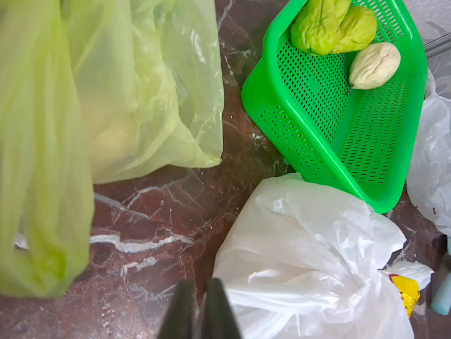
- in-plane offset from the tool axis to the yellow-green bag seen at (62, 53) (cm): left 4.6, up 8.3
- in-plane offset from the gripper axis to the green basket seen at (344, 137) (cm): right 25.9, down 6.5
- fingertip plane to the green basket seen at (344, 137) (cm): 32.3
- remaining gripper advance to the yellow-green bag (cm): 2.2
